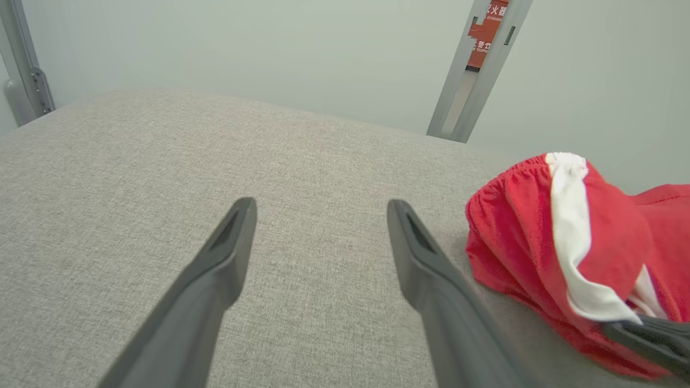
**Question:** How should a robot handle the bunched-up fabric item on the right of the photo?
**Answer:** It should pinch a fold of the cloth gently and lift slowly so that the fabric doesn't snag or stretch.

**Question:** What depth would a depth sensor at the camera report for the garment at pixel (592, 256), in meters?
**Answer:** Approx. 0.168 metres

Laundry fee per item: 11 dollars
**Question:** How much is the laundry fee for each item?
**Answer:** 11 dollars

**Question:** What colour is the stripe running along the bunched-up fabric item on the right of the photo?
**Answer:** The stripe is white.

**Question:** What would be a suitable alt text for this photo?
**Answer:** Two grey gripper fingers reach over a grey textured surface, with a bunched-up piece of striped fabric at the right.

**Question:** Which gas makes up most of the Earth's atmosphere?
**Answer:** Nitrogen makes up most of the Earth's atmosphere.

